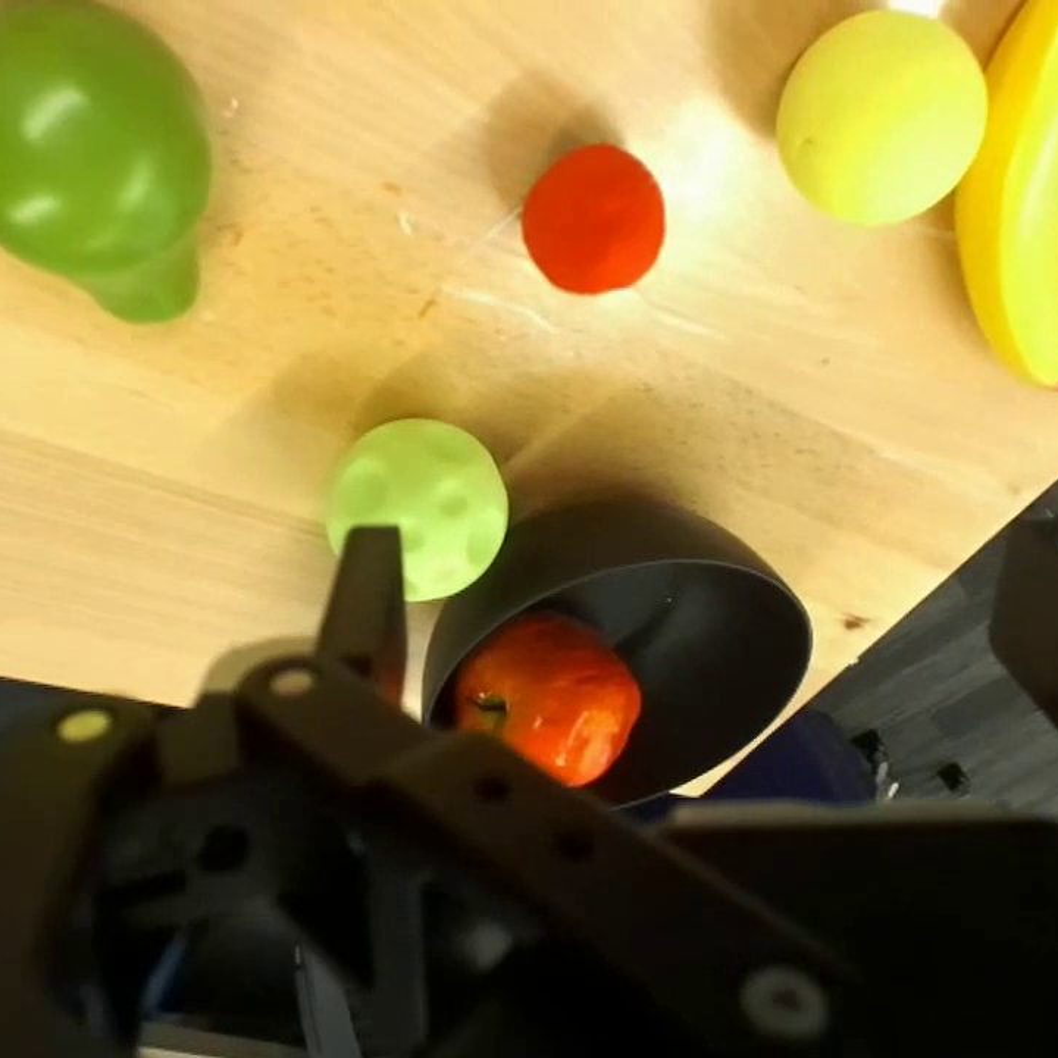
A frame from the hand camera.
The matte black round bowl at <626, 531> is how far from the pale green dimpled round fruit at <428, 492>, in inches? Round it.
about 3 inches
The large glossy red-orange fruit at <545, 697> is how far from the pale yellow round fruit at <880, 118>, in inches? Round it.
about 10 inches
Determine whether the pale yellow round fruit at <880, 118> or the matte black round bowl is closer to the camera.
the pale yellow round fruit
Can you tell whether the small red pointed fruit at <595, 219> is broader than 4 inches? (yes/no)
no
